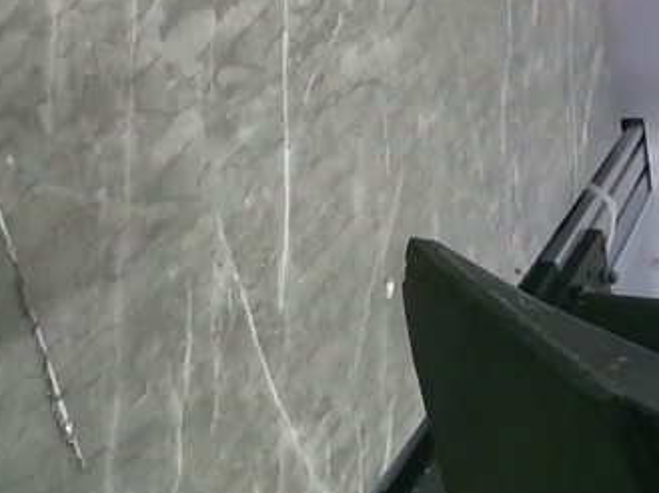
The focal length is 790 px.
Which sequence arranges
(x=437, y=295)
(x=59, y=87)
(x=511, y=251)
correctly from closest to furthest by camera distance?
(x=437, y=295), (x=59, y=87), (x=511, y=251)

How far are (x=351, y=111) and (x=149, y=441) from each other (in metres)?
0.16

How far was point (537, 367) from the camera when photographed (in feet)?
0.31

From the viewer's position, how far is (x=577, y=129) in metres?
0.59

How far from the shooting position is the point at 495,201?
45.9 cm

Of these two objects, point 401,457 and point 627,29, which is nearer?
point 401,457

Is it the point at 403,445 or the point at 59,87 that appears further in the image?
the point at 403,445

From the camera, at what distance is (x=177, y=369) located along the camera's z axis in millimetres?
240

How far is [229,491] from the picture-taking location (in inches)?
10.49

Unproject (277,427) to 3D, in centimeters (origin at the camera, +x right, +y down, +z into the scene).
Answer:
(-1.9, 6.4, 28.8)

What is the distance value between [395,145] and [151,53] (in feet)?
0.51

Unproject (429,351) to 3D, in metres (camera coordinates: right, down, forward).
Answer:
(0.016, 0.017, 0.138)

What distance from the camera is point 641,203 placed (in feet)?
2.45

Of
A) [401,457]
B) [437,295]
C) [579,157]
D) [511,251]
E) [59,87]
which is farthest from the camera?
[579,157]

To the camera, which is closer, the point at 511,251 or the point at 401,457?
the point at 401,457

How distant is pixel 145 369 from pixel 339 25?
0.16 meters

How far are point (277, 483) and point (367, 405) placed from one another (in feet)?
0.22

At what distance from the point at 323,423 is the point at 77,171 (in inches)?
6.11

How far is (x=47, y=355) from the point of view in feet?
0.65

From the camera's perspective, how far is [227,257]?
258 millimetres

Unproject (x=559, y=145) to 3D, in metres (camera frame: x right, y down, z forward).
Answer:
(0.155, -0.070, 0.558)

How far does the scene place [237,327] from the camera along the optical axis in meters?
0.26

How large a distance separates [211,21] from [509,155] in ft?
0.89
